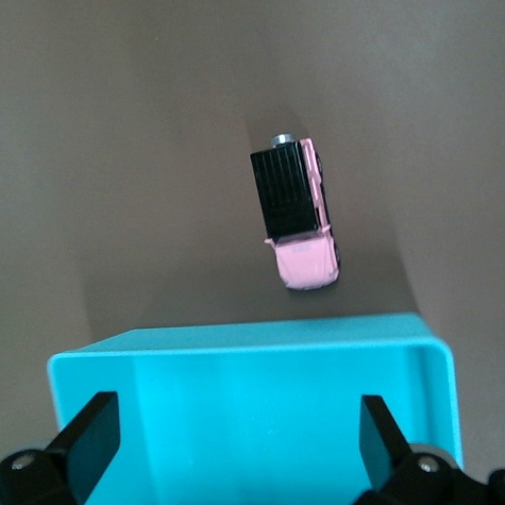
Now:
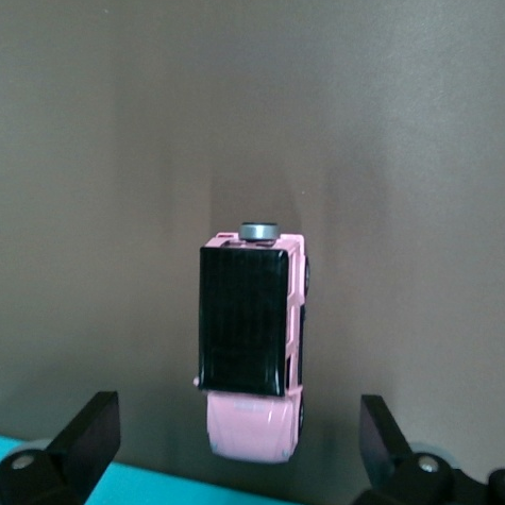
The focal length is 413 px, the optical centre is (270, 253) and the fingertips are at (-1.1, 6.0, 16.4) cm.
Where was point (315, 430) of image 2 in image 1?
[351, 268]
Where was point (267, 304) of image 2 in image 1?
[295, 174]
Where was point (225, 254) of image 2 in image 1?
[265, 153]
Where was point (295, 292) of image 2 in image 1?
[312, 170]
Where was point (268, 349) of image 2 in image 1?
[302, 201]
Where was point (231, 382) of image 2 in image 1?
[285, 227]
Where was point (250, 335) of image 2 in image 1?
[290, 196]
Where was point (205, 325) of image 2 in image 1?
[263, 198]
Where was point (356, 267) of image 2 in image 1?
[351, 153]
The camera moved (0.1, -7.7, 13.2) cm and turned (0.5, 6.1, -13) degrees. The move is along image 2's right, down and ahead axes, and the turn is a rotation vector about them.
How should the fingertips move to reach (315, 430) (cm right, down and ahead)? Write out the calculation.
Match in image 1: (351, 268)
Lens distortion: small
Without the rotation = (351, 268) rotated by (-0.5, -6.1, 13) degrees = (301, 284)
Parallax in y = 284 − 430 = -146 px
Pixels from centre = 284 − 253 = 31 px
Depth = (focal length × move down − pixels from centre × move ahead) / parallax = (413 × (-7.7) − 31 × 13.2) / (-146) = (-3180.1 − 409.2) / (-146) = -3589.3 / (-146) = 24.6 cm
Right of the camera = (x − centre x) × depth / focal length = (315 − 270) × 24.6 / 413 = 2.7 cm
Down from the camera = (y − centre y) × depth / focal length = (430 − 253) × 24.6 / 413 = 10.5 cm
From the fingertips = (right, down, depth) − fingertips = (2.7, 10.5, 24.6) − (-1.1, 6.0, 16.4) = (3.8, 4.5, 8.2) cm
If I closed now, would that point be between the fingertips? no
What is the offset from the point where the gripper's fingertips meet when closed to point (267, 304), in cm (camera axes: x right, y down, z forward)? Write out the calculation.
Match in image 1: (295, 174)
Lens distortion: small
Without the rotation = (295, 174) rotated by (-0.5, -6.1, 13) degrees = (268, 181)
Parallax in y = 181 − 304 = -123 px
Pixels from centre = 181 − 253 = -72 px
Depth = (focal length × move down − pixels from centre × move ahead) / parallax = (413 × (-7.7) − (-72) × 13.2) / (-123) = (-3180.1 − (-950.4)) / (-123) = -2229.7 / (-123) = 18.1 cm
Right of the camera = (x − centre x) × depth / focal length = (267 − 270) × 18.1 / 413 = -0.1 cm
Down from the camera = (y − centre y) × depth / focal length = (304 − 253) × 18.1 / 413 = 2.2 cm
From the fingertips = (right, down, depth) − fingertips = (-0.1, 2.2, 18.1) − (-1.1, 6.0, 16.4) = (1.0, -3.8, 1.7) cm
If I closed now, would that point be between the fingertips? no
